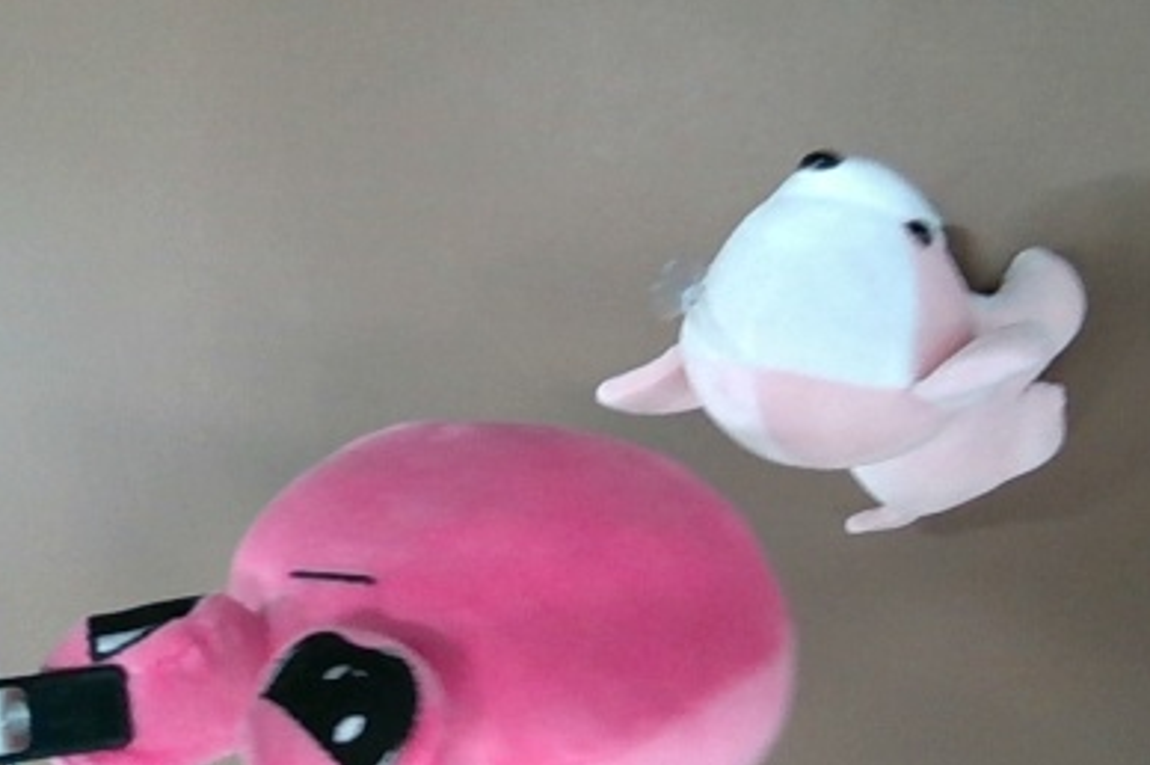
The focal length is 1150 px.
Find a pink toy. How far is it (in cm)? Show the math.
Pixel: (840, 345)
Edge pixels: (804, 467), (935, 214)
Span in the image = sqrt((935 - 804)^2 + (467 - 214)^2) = 285 px
Physical span: about 9.9 cm
Depth = focal length * physical span / span in the image = 1150 * 9.9 / 285 = 39.9 cm
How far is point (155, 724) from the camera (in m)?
0.231
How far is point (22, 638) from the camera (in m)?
1.423
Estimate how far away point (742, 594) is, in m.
0.241
